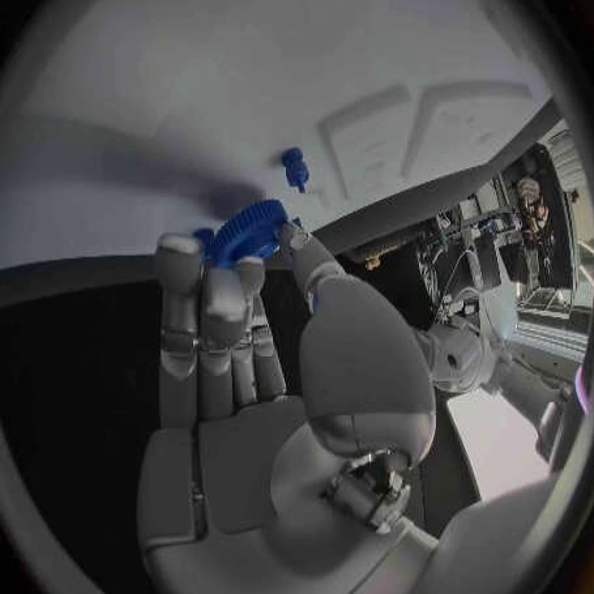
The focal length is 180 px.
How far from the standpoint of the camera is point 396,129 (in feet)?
0.276

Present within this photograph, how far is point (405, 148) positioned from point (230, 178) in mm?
131

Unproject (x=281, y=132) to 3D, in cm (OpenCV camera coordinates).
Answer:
(-0.7, -6.8, 7.6)

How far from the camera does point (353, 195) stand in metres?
0.168

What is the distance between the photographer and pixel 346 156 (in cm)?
10.1

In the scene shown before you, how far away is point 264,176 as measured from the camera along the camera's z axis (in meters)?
0.107

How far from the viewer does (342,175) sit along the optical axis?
4.89 inches

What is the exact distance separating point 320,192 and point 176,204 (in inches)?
4.71

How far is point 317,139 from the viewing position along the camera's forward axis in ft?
0.286

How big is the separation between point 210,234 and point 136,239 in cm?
6.4

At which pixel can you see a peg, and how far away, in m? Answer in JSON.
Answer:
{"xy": [293, 167], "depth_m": 0.092}

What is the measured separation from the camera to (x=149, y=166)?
0.057m

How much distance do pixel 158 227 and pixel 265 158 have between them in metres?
0.088

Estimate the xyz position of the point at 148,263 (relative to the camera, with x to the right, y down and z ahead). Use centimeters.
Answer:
(-16.5, -3.1, 15.2)

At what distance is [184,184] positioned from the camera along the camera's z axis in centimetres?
8.1

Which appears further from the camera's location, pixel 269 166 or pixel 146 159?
pixel 269 166

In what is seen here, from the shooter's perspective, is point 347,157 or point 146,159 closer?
point 146,159

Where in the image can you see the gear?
(246,229)

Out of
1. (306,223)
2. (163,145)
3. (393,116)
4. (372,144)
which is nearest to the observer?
(163,145)

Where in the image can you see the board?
(176, 116)
